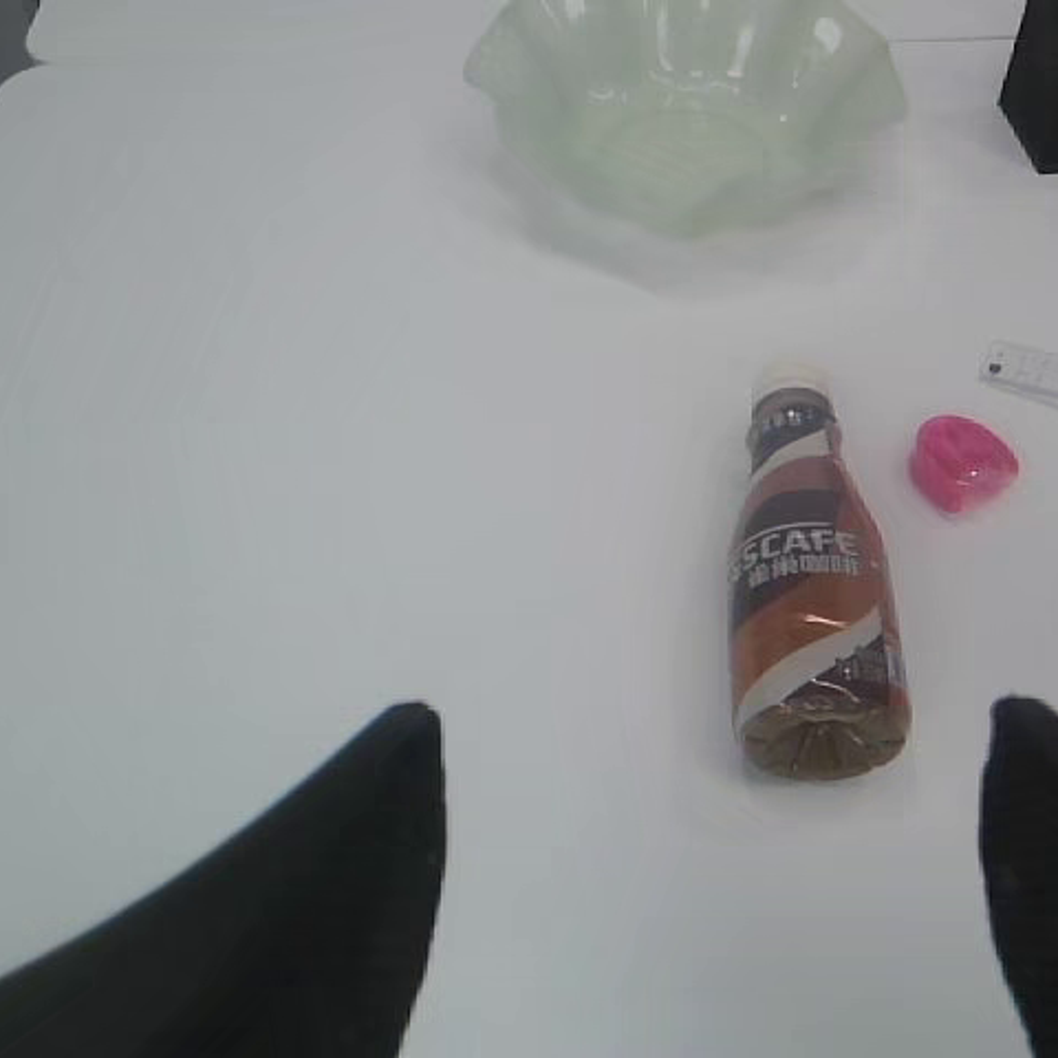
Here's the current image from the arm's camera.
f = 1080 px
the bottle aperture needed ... 5.3 centimeters
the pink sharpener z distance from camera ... 44.4 centimeters
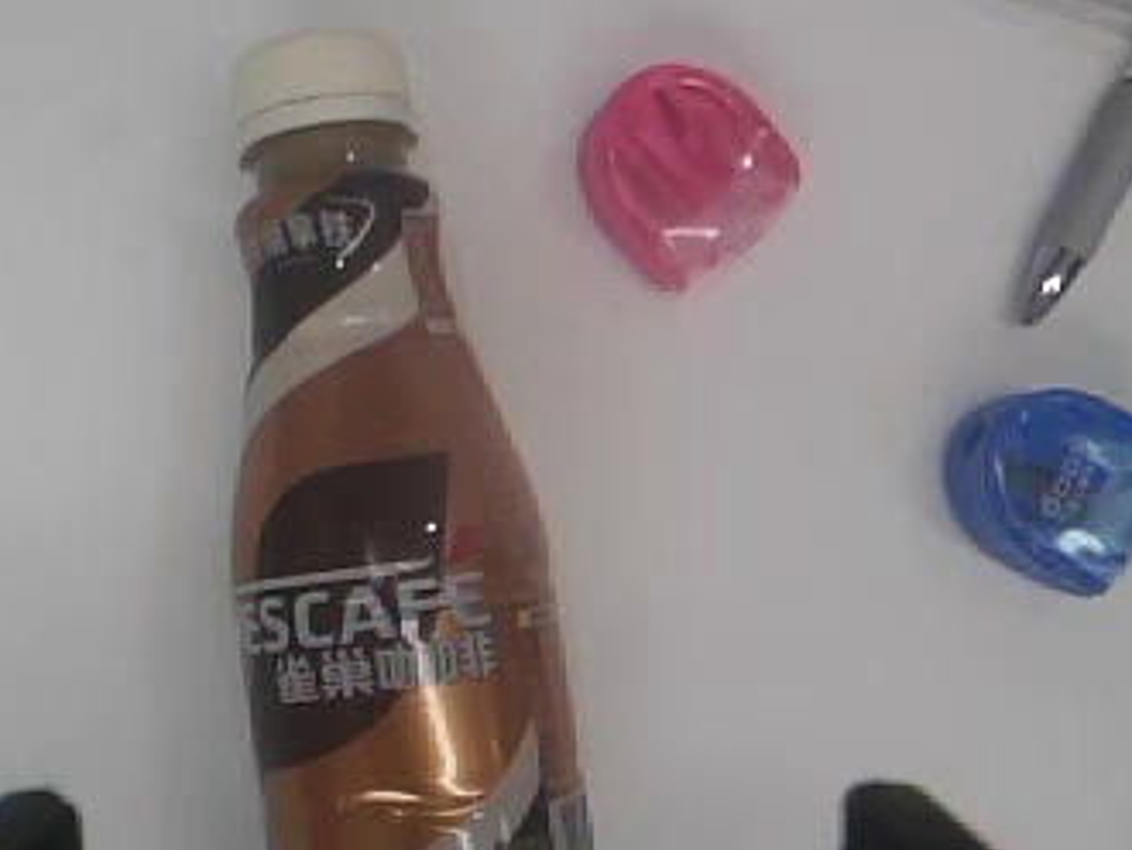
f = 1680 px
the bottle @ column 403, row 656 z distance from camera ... 27.7 centimeters
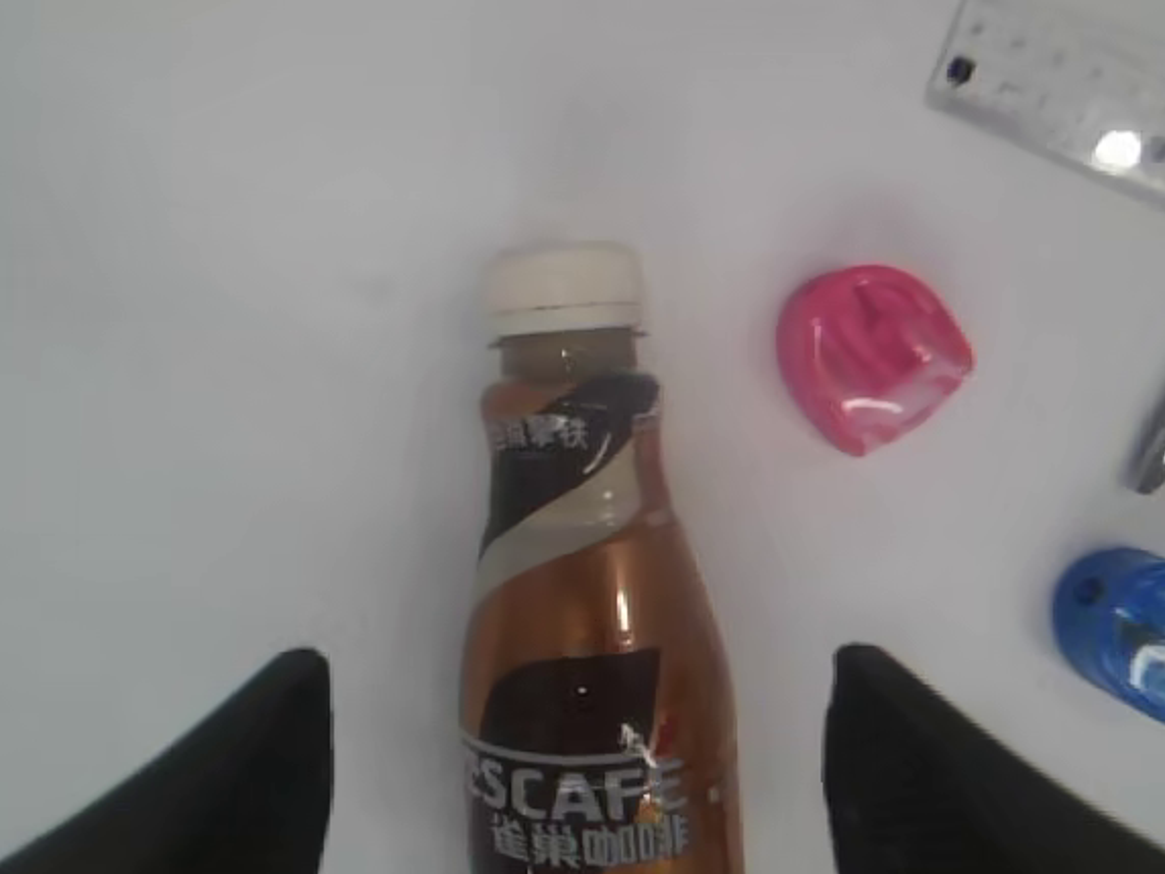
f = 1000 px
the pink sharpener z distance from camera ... 22.6 centimeters
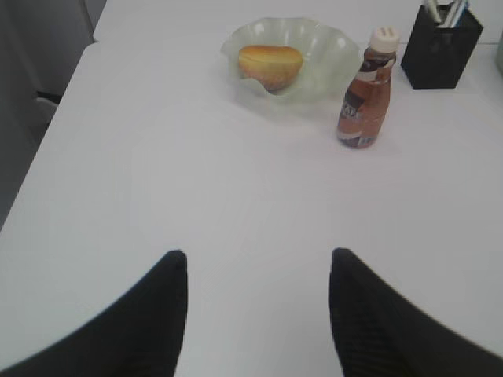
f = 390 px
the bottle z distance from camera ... 46.7 centimeters
